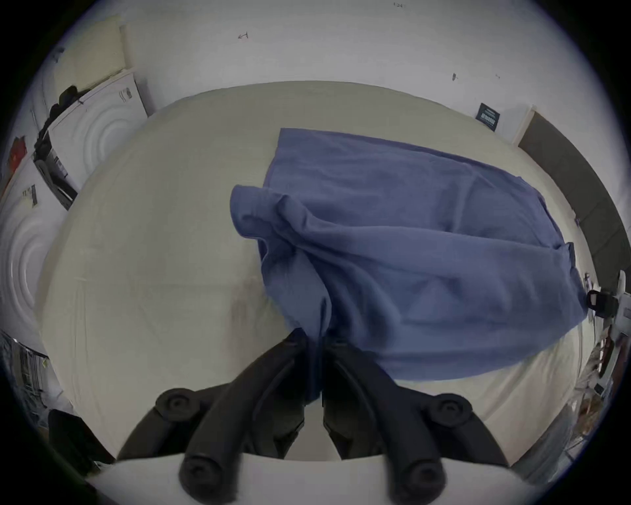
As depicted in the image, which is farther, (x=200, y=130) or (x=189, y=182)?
(x=200, y=130)

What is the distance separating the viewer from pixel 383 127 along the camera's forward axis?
0.912 feet

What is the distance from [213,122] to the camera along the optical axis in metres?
0.303

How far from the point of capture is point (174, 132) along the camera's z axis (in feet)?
0.996

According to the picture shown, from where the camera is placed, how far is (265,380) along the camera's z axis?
6.0 cm

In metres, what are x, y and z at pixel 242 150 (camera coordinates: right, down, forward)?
(-0.104, -0.146, 0.224)

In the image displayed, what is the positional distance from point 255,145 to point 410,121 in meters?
0.353

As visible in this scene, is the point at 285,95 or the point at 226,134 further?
the point at 285,95

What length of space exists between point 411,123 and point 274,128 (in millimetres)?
299

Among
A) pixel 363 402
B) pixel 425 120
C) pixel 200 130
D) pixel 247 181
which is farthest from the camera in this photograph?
pixel 425 120

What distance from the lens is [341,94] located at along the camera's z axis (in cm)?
41.0

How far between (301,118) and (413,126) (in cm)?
23.9

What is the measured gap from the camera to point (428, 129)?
0.309 meters

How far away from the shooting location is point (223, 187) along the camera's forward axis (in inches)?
7.36

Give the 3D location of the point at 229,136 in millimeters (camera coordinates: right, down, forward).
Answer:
(-145, -196, 252)

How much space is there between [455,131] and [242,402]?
64.9cm

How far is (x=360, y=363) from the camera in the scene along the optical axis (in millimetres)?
72

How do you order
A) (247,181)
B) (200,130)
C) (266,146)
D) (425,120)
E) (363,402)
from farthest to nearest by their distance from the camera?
(425,120), (200,130), (266,146), (247,181), (363,402)

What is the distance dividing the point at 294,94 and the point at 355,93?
195 millimetres

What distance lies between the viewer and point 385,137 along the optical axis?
254 mm

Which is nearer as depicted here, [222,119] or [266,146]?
[266,146]

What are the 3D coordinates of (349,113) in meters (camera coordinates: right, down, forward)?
(0.069, -0.286, 0.308)

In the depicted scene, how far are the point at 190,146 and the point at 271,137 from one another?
16.0 centimetres
